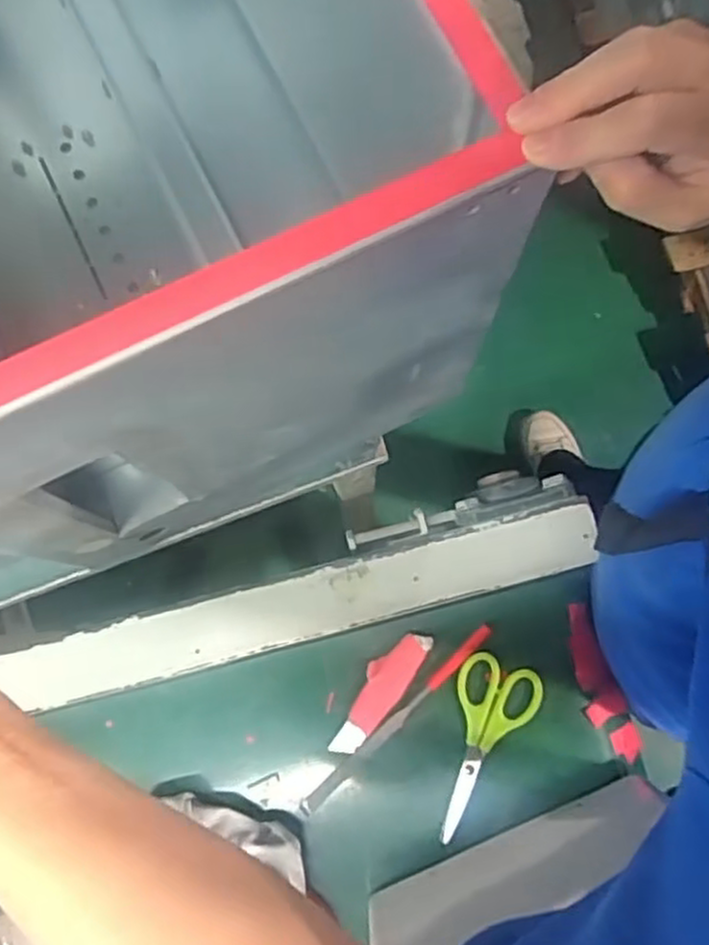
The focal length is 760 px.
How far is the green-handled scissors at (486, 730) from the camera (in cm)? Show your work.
Edge pixels: (543, 683), (439, 839)
Real span across the view ≈ 13.3 cm
Span in pixels = √((543 − 439)² + (839 − 683)²) = 187 px
Distance from the camera = focal length × real span / span in pixels = 760 × 13.3 / 187 = 54.1 cm
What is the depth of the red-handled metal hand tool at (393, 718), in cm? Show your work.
Edge pixels: (302, 813), (489, 628)
Real span across the view ≈ 18.5 cm
Span in pixels = √((489 − 302)² + (813 − 628)²) = 263 px
Distance from the camera = focal length × real span / span in pixels = 760 × 18.5 / 263 = 53.5 cm
